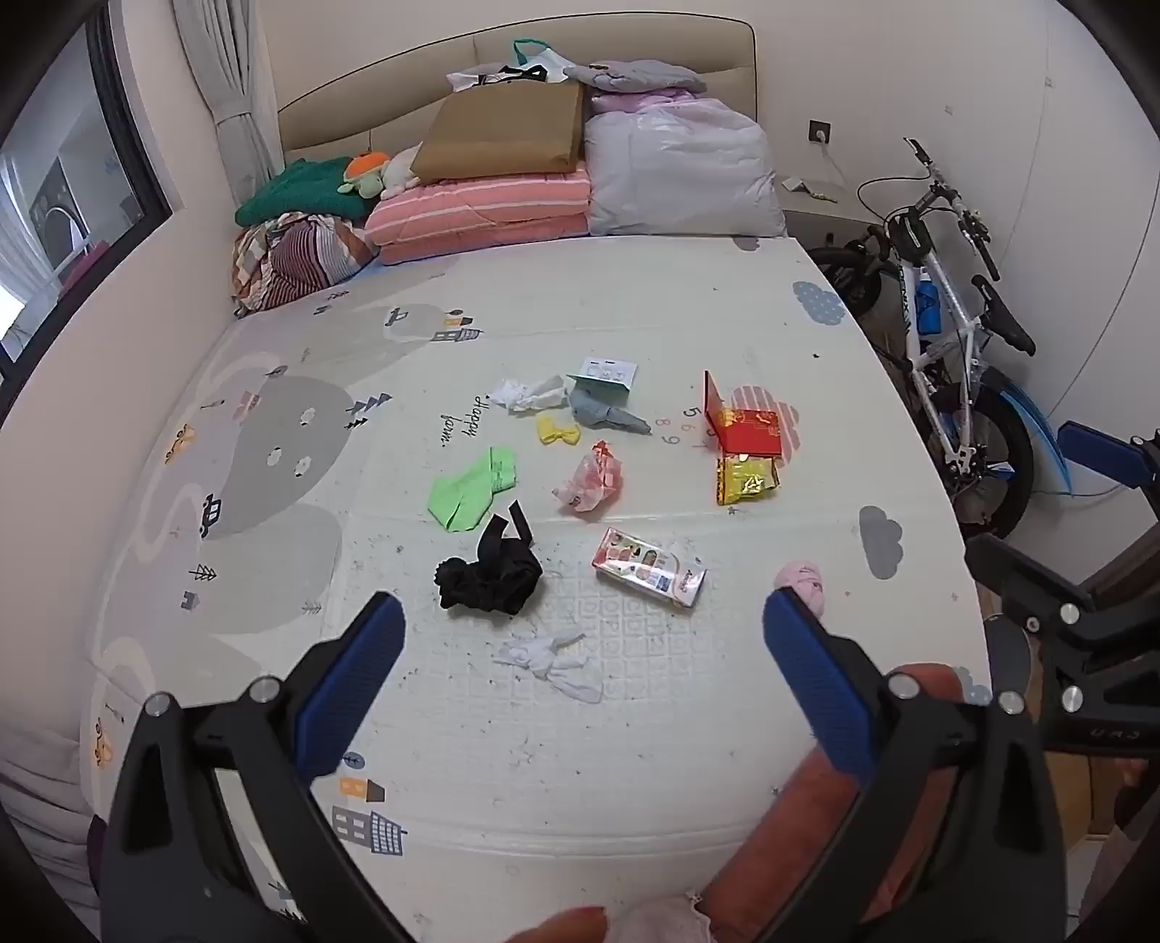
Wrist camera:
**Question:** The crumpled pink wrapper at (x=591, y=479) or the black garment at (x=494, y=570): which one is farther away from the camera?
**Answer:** Probably the crumpled pink wrapper.

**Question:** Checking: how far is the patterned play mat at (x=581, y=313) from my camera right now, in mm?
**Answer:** Its depth is about 812 millimetres.

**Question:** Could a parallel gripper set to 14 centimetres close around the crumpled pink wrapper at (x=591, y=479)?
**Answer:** Yes.

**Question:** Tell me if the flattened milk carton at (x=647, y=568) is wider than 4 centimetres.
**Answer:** Yes.

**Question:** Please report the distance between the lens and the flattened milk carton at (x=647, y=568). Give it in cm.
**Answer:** 47.2 centimetres, roughly.

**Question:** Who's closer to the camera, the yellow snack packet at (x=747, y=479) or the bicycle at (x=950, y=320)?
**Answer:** The yellow snack packet is closest.

